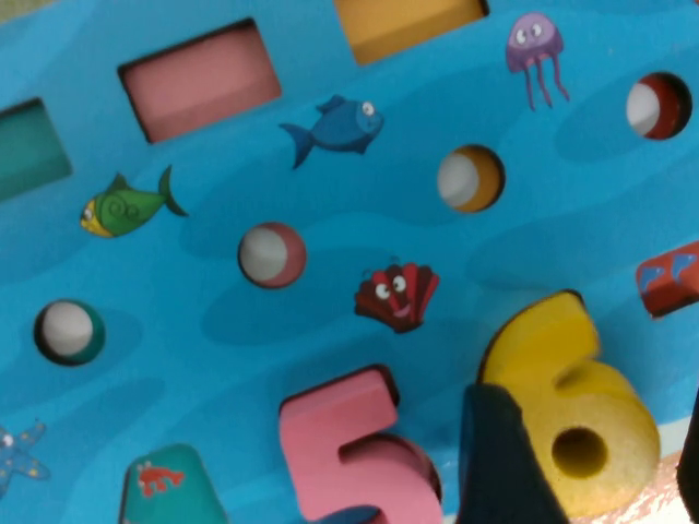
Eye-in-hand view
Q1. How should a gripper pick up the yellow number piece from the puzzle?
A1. Grip its sides and lift straight up

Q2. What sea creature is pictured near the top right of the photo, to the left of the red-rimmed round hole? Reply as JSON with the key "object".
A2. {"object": "jellyfish"}

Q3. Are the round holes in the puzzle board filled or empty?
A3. Empty

Q4. Is the point at (520, 440) or the blue board at (329, 274) the nearer one?
A4. The point at (520, 440), it seems.

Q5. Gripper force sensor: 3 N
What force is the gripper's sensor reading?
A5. The gripper's force sensor reads 3 N.

